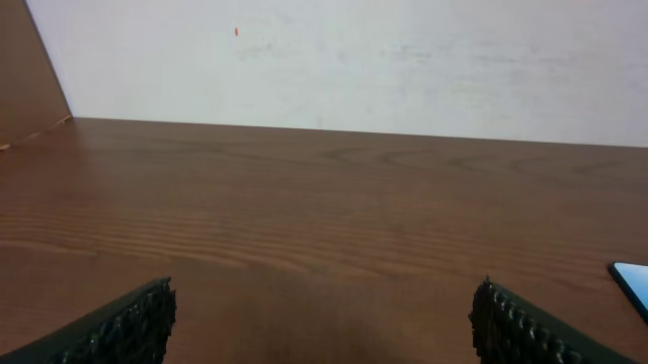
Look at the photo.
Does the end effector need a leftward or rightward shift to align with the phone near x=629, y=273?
right
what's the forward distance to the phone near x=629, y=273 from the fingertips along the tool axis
17.6 centimetres
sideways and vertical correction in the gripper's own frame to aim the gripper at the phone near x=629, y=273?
right 29.6 centimetres, down 14.7 centimetres
